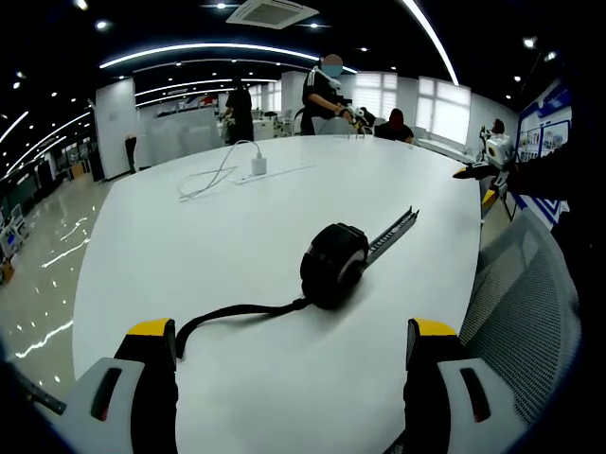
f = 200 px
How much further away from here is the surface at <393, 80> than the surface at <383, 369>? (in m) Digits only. 3.80
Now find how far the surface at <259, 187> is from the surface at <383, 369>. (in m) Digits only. 0.47
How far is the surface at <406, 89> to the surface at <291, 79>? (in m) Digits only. 3.42
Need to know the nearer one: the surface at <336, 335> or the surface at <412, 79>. surface at <336, 335>
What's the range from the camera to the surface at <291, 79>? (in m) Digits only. 4.90
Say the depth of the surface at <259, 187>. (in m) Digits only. 0.51
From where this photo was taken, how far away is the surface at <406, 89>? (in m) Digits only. 3.82
